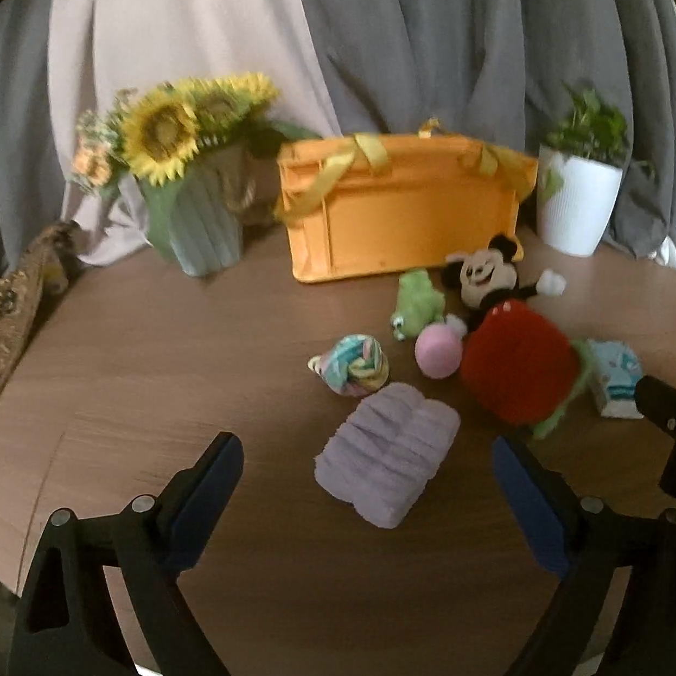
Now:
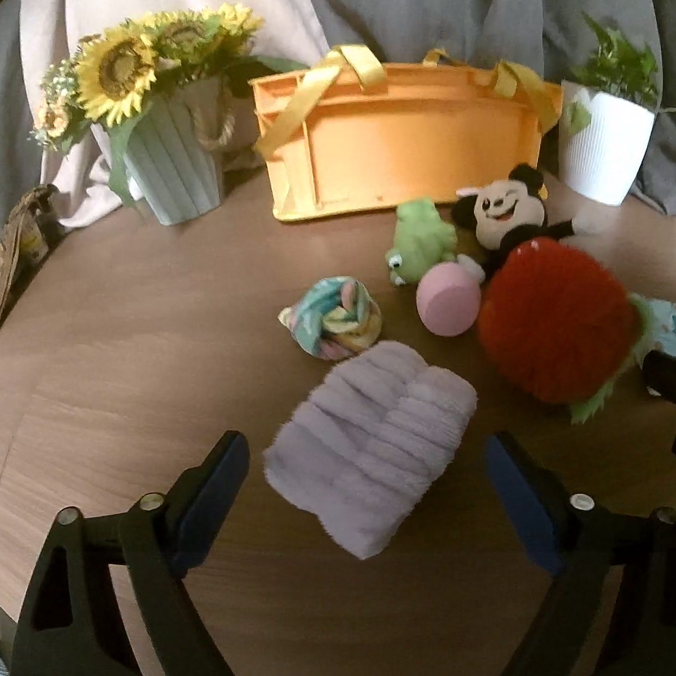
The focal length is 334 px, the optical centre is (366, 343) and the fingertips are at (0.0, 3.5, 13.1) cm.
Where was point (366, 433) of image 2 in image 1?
[387, 442]
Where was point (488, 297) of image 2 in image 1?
[468, 347]
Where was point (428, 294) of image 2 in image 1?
[423, 348]
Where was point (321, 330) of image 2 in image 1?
[348, 375]
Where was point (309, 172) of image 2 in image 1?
[325, 241]
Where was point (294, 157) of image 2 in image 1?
[312, 227]
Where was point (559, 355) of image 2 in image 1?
[517, 389]
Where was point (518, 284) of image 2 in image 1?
[489, 341]
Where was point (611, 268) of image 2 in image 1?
[560, 324]
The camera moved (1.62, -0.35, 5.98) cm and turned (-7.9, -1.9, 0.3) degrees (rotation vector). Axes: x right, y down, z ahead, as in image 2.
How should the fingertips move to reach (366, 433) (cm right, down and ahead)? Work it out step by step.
In image 1: (387, 442)
Lens distortion: small
With the camera's turn undone = (387, 442) rotated by (7.9, 1.9, -0.3) degrees = (398, 394)
Parallax in y = 394 - 433 = -39 px
Pixels from centre = 394 - 343 = 51 px
Depth = (focal length · move down - pixels from centre · move ahead) / parallax = (334 · (-0.35) - 51 · 5.98) / (-39) = (-116.9 - 304.98) / (-39) = -421.88 / (-39) = 10.8 cm
Right of the camera = (x - centre x) · depth / focal length = (366 - 366) · 10.8 / 334 = 0.0 cm
Down from the camera = (y - centre y) · depth / focal length = (433 - 343) · 10.8 / 334 = 2.9 cm
Offset = (right, down, depth) - fingertips = (0.0, 2.9, 10.8) - (0.0, 3.5, 13.1) = (0.0, -0.6, -2.3) cm
Between the fingers? maybe
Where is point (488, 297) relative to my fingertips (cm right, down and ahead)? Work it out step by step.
In image 1: (468, 347)
Lens distortion: small
With the camera's turn undone = (468, 347) rotated by (7.9, 1.9, -0.3) degrees = (481, 300)
Parallax in x = 481 - 488 = -7 px, too small to triangulate
Estimated depth ≈ 14.8 cm
Right of the camera ≈ 5.7 cm
Down from the camera ≈ -2.2 cm
Offset = (right, down, depth) - fingertips = (5.7, -2.2, 14.8) - (0.0, 3.5, 13.1) = (5.7, -5.7, 1.7) cm
Between the fingers? no
